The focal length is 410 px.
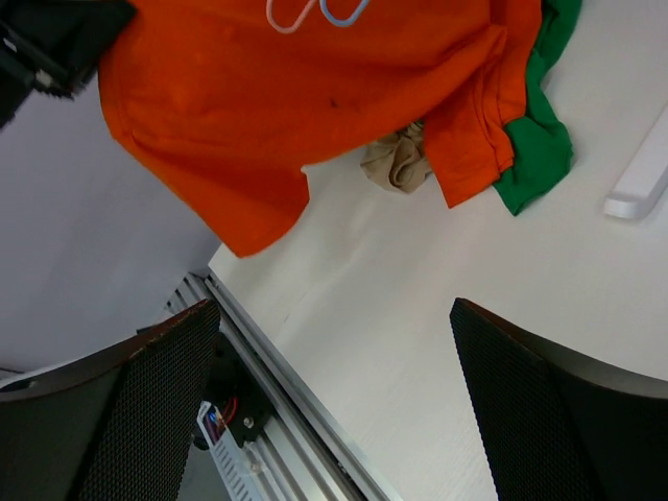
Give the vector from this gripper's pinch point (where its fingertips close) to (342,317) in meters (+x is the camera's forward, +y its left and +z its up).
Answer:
(0.382, -0.008, -0.062)

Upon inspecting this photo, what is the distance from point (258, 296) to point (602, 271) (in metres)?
0.475

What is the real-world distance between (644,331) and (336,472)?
32.8cm

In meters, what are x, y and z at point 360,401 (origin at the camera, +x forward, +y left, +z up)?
(0.461, -0.025, -0.165)

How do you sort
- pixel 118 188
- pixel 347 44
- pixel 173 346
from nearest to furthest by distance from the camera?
pixel 173 346 → pixel 347 44 → pixel 118 188

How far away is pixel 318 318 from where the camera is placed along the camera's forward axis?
0.556m

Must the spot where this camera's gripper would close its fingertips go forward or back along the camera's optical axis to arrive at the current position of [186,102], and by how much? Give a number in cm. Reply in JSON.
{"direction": "forward", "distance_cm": 21.5}

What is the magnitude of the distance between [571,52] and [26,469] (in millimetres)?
601

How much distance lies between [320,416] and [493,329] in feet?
1.393

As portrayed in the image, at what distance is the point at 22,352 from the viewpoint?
711mm

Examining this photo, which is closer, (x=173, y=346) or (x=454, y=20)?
(x=173, y=346)

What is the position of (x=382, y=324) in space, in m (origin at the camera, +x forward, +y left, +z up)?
(0.488, -0.053, -0.082)

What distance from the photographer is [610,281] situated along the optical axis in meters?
0.357

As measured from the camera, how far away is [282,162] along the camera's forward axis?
1.449 feet

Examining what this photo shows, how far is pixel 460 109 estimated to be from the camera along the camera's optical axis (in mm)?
512

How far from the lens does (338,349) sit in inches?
20.21

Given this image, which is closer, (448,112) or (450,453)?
(450,453)

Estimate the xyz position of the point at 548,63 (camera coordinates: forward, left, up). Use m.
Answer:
(0.489, -0.254, 0.232)

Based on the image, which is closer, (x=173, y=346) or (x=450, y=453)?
(x=173, y=346)

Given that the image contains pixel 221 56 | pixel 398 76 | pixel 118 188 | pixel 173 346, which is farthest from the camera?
pixel 118 188

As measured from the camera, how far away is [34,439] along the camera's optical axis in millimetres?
60

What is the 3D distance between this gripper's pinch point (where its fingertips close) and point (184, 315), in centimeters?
5.2

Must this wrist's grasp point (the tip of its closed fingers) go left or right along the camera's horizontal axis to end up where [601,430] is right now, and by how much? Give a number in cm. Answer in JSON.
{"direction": "right", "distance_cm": 4.4}

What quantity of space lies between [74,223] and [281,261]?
357 millimetres

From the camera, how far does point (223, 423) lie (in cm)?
57.6

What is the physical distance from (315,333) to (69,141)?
1.601 ft

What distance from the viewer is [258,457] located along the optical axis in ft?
1.685
